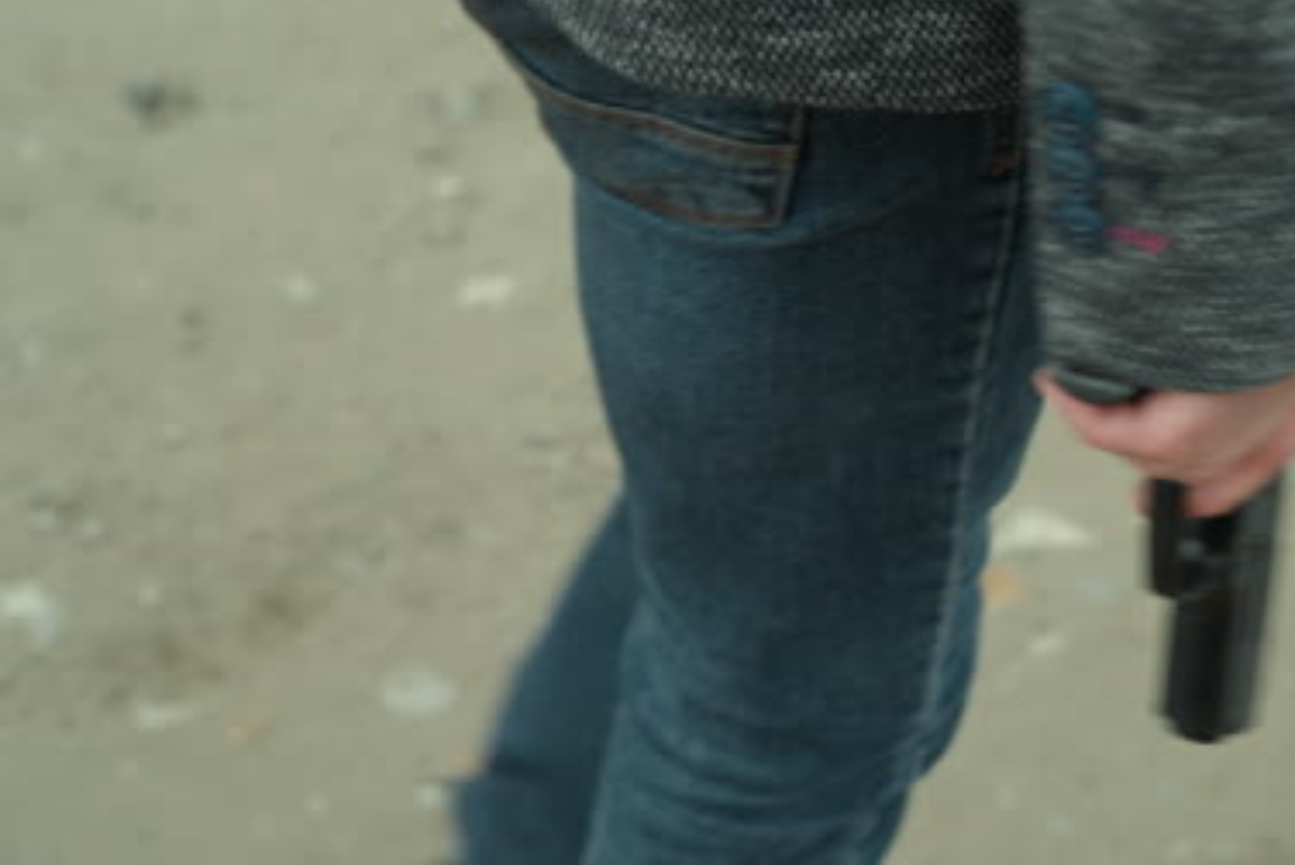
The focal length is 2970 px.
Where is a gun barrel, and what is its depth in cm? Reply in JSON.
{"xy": [1217, 615], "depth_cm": 124.9}
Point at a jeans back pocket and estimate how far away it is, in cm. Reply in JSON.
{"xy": [649, 125], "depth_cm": 111.1}
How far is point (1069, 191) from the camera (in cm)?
104.1
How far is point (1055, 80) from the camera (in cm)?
101.8
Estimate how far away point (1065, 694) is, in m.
1.866
